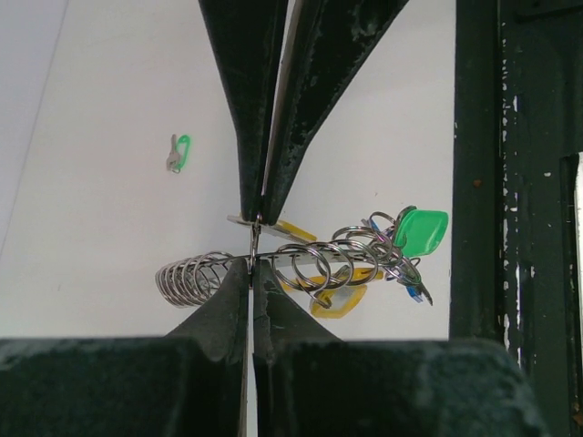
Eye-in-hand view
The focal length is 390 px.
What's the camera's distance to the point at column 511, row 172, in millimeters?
356 millimeters
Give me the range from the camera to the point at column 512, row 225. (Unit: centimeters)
34.6 centimeters
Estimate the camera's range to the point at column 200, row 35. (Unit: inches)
22.1 inches
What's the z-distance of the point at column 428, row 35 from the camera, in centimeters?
42.2 centimeters
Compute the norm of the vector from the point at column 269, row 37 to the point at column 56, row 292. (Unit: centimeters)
60.0 centimeters
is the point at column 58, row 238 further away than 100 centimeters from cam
no
